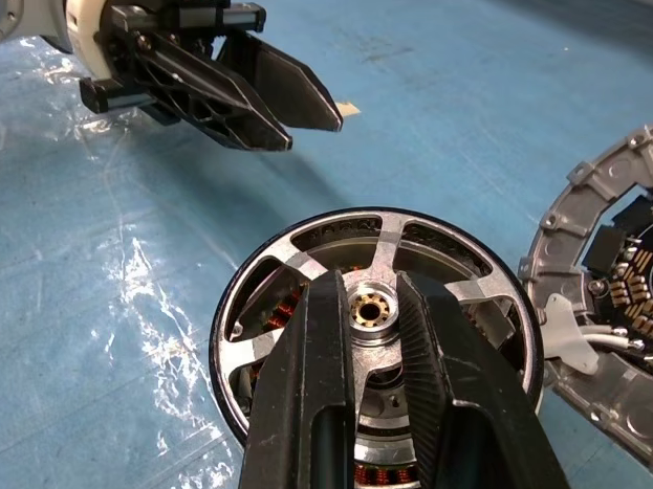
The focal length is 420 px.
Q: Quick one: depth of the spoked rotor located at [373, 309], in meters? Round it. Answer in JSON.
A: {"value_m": 0.10}
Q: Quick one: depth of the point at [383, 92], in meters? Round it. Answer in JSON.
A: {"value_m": 0.31}
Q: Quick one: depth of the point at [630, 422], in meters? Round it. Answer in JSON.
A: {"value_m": 0.10}
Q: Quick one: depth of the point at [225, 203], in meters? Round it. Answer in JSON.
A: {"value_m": 0.21}
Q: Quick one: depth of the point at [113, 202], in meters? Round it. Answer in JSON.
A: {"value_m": 0.21}
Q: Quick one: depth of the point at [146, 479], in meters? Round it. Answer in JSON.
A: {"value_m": 0.13}
